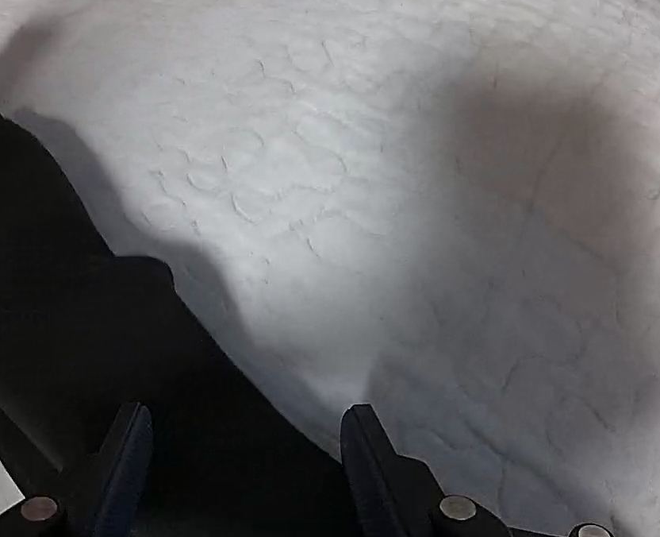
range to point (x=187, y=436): 14.3 cm
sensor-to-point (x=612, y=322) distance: 14.1 cm
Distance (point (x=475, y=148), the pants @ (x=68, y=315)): 16.6 cm
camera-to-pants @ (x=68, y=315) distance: 16.6 cm
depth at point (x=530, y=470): 13.5 cm
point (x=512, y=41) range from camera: 18.5 cm
